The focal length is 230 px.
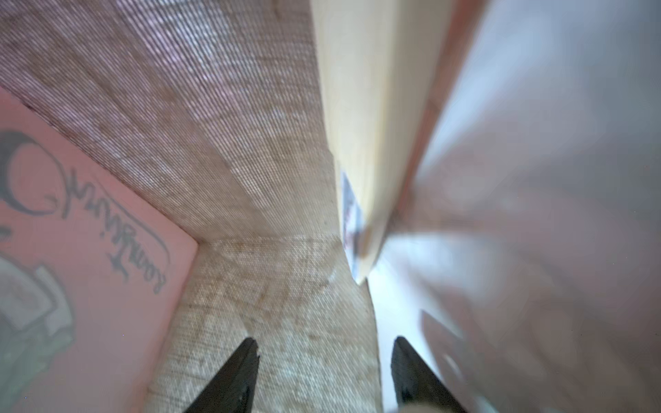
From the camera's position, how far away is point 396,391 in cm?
8.9

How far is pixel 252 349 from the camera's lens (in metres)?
0.088
